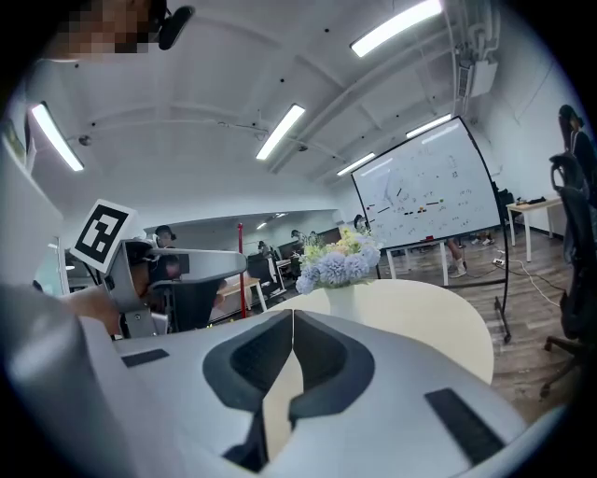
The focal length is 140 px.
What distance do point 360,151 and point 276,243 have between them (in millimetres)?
4038

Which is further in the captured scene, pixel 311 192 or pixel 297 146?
pixel 311 192

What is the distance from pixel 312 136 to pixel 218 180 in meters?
2.309

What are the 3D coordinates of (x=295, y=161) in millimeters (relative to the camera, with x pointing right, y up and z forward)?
(-29, 2224, 3645)

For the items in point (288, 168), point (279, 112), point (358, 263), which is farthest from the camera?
point (288, 168)

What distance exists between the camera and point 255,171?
3.440 metres

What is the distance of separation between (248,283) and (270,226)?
331.9 centimetres

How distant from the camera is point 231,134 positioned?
2308mm

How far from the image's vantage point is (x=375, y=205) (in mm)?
1265

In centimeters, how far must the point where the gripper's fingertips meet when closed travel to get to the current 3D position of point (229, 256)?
8.3

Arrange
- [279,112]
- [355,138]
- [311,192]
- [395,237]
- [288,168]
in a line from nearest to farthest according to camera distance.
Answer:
[395,237]
[279,112]
[355,138]
[288,168]
[311,192]

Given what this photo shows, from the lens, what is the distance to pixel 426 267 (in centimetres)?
209.0

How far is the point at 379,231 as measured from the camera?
128.3 centimetres

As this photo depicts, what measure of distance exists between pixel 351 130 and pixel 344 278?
13.041 feet

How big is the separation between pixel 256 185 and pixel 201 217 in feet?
5.100

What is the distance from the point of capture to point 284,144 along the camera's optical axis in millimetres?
2912

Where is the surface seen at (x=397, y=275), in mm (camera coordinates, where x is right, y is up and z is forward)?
(1918, -658, 2279)

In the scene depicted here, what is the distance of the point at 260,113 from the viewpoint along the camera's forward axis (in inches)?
79.27

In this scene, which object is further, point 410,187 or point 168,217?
point 168,217

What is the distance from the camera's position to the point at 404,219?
1.068m

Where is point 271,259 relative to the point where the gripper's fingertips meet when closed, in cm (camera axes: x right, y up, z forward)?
(-54.7, -35.8, 304.4)

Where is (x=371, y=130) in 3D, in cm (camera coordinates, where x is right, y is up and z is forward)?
(195.8, 287.8, 283.1)

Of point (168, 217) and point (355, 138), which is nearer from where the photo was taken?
point (168, 217)

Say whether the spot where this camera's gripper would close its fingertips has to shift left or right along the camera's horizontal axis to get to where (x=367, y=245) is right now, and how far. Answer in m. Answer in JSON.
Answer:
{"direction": "right", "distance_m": 0.140}

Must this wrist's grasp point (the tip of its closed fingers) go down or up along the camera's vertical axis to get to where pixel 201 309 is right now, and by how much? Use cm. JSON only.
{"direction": "down", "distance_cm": 2.5}

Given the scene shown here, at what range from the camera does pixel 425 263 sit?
7.363 feet

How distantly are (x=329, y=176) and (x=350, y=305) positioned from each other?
498.1 cm
